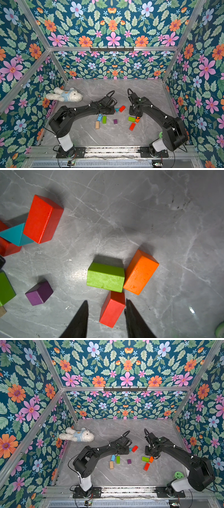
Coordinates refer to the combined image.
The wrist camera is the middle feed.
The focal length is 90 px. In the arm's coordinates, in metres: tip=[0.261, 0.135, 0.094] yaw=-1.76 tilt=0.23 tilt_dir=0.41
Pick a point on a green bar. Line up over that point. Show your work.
Green bar: pixel (105, 277)
Going straight down, the gripper lands at: (108, 275)
Gap right in the picture ≈ -0.004 m
Gap up in the picture ≈ -0.004 m
Picture right, in the arm's axes = (cos(yaw), sin(yaw)) = (cos(-1.76), sin(-1.76)) = (-0.188, -0.982)
Picture up, in the arm's axes = (-sin(yaw), cos(yaw)) = (0.982, -0.188)
Move = gap right × picture right + gap up × picture up = -0.004 × (-0.188, -0.982) + (-0.004) × (0.982, -0.188) = (-0.003, 0.005) m
Target = tip + move = (0.261, 0.135) + (-0.003, 0.005) = (0.258, 0.140) m
Length of the move = √((-0.003)² + 0.005²) = 0.006 m
Lined up to begin with (within 0.02 m)? 0.006 < 0.02, so yes
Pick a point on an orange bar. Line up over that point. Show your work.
Orange bar: pixel (140, 271)
Going straight down, the gripper lands at: (108, 275)
Gap right in the picture ≈ 0.049 m
Gap up in the picture ≈ 0.009 m
Picture right, in the arm's axes = (cos(yaw), sin(yaw)) = (cos(-1.76), sin(-1.76)) = (-0.188, -0.982)
Picture up, in the arm's axes = (-sin(yaw), cos(yaw)) = (0.982, -0.188)
Move = gap right × picture right + gap up × picture up = 0.049 × (-0.188, -0.982) + 0.009 × (0.982, -0.188) = (0.000, -0.050) m
Target = tip + move = (0.261, 0.135) + (0.000, -0.050) = (0.261, 0.085) m
Length of the move = √(0.000² + (-0.050)²) = 0.050 m
Lined up to begin with (within 0.02 m)? 0.050 ≥ 0.02, so no
